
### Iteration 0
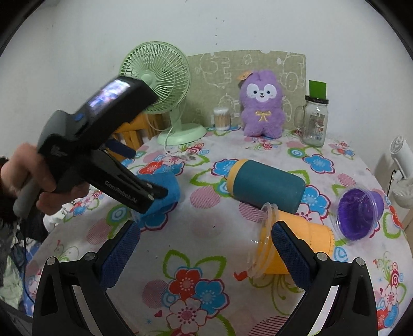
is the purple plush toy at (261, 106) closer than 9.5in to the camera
no
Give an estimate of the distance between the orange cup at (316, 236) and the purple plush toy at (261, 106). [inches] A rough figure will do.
around 15in
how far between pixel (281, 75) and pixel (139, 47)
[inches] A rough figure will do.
around 17in

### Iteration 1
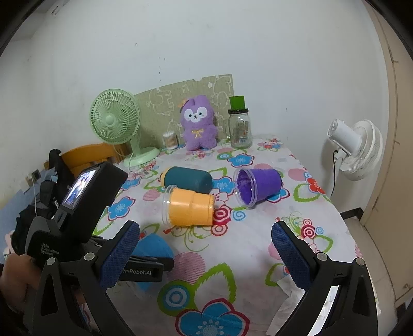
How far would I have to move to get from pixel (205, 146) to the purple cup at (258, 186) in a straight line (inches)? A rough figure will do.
around 15in
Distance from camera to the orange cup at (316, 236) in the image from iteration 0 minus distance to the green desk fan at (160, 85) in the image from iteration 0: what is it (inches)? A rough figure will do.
around -9in

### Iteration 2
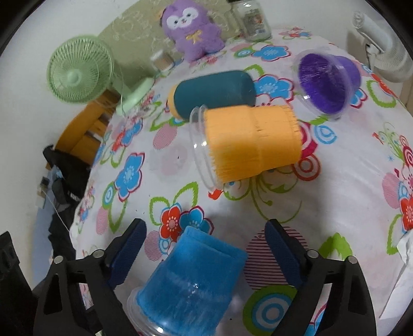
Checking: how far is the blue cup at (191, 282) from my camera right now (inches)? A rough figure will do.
around 3in
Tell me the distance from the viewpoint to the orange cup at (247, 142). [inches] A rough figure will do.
around 4in
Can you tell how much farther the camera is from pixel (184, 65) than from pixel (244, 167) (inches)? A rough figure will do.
around 11in

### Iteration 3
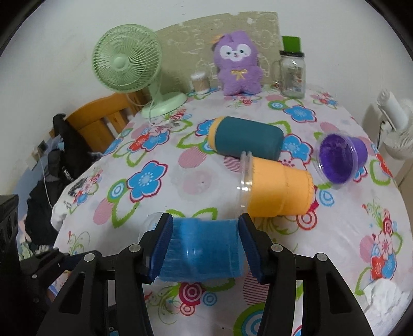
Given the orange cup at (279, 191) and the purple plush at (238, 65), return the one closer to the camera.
the orange cup
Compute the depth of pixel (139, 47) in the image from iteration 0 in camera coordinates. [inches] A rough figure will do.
around 12in
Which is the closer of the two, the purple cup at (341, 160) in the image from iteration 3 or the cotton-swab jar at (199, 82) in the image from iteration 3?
the purple cup

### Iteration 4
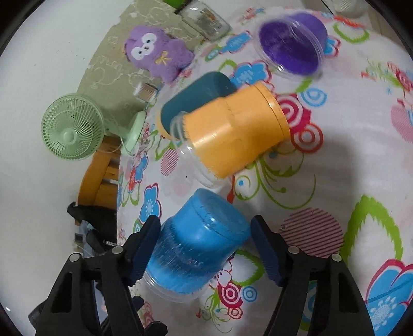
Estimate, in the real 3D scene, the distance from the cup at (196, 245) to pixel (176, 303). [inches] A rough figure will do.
around 6in

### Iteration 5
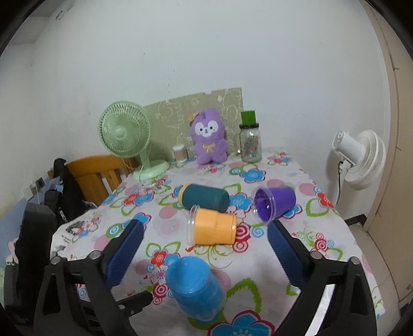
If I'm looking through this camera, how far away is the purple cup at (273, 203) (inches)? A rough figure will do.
around 10in
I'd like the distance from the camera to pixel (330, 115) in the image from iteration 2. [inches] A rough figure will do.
around 5in
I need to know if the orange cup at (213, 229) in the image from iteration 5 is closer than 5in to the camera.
no
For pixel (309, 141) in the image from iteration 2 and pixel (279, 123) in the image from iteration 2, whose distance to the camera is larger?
pixel (309, 141) in the image from iteration 2
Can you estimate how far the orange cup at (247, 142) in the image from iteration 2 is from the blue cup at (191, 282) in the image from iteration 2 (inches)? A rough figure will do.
around 4in
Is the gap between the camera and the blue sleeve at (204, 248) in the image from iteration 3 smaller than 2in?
no
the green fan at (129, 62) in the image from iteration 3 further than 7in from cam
yes
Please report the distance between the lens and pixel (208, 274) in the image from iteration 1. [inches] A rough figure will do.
around 8in
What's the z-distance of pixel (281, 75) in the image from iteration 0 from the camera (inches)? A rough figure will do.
around 16in
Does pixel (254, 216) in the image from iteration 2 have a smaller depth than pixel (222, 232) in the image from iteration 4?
no
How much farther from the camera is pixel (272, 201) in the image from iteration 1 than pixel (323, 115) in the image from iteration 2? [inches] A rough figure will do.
6in
